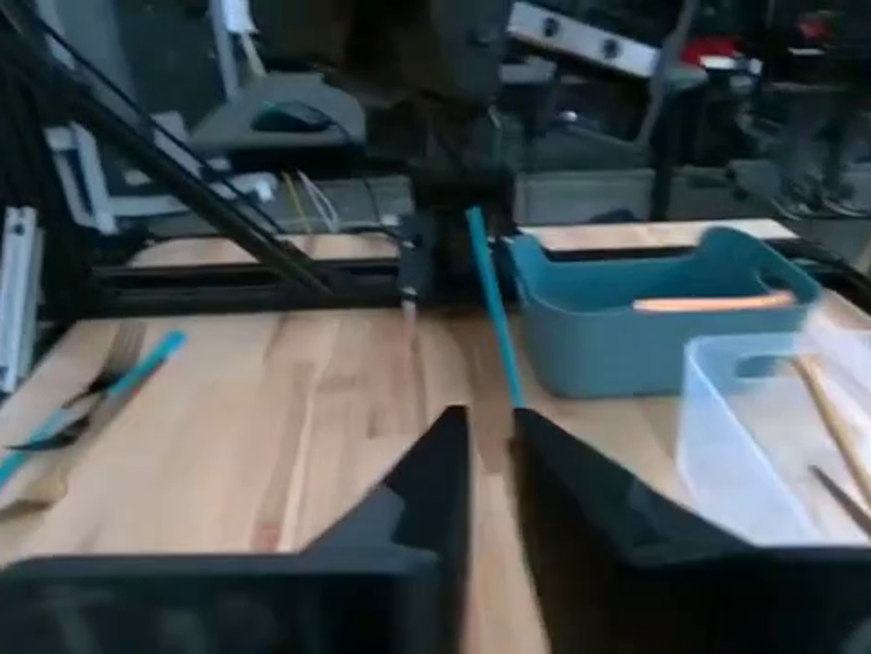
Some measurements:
Prompt: Could you estimate how far the utensil at x=44, y=491 is from the camera, in cm? Format: JSON
Response: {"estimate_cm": 35.8}

Prompt: Could you estimate how far the teal bin at x=605, y=347 is from the camera, in cm? Format: JSON
Response: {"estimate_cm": 39.6}

Prompt: To center the utensil at x=44, y=491 on the gripper's axis, what sideways and vertical motion is required, in cm? Format: JSON Count left and down as positive.
Response: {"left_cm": 25.5, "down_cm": 16.5}

Prompt: Should the jaws be shifted right to match up with the teal bin at x=605, y=347? Format: JSON
Response: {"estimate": true}

